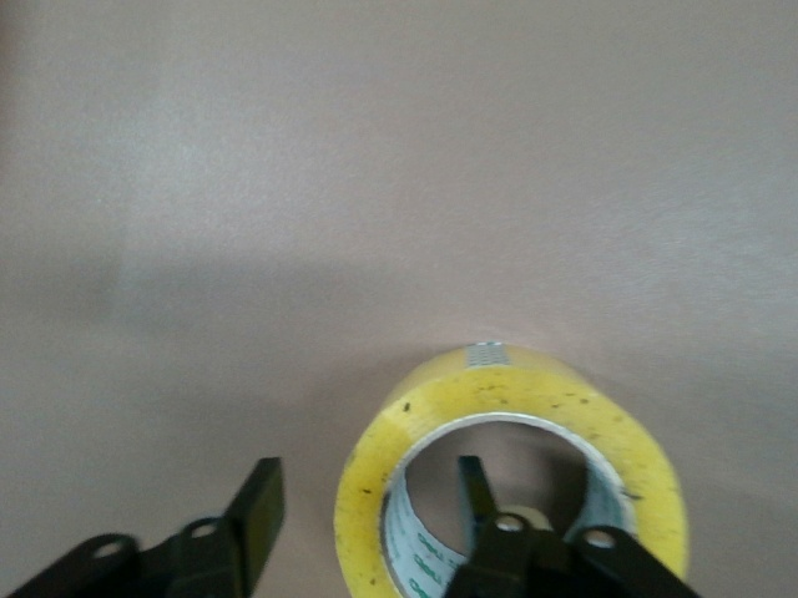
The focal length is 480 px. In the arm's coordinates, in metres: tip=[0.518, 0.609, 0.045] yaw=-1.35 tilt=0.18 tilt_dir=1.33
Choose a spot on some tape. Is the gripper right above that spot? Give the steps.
Tape: at (480, 383)
Going straight down, the gripper lands at: (370, 476)
Error right in the image ≈ 0.038 m
Error up in the image ≈ 0.037 m
Image right, in the arm's axes = (cos(yaw), sin(yaw)) = (cos(-1.35), sin(-1.35)) = (0.219, -0.976)
Image up, in the arm's axes = (-sin(yaw), cos(yaw)) = (0.976, 0.219)
Move = error right · image right + error up · image up = 0.038 · (0.219, -0.976) + 0.037 · (0.976, 0.219) = (0.044, -0.029) m
Target = tip + move = (0.518, 0.609) + (0.044, -0.029) = (0.562, 0.580) m
Distance to move = √(0.044² + (-0.029)²) = 0.053 m
Lined up (within 0.02 m)? 0.053 ≥ 0.02, so no
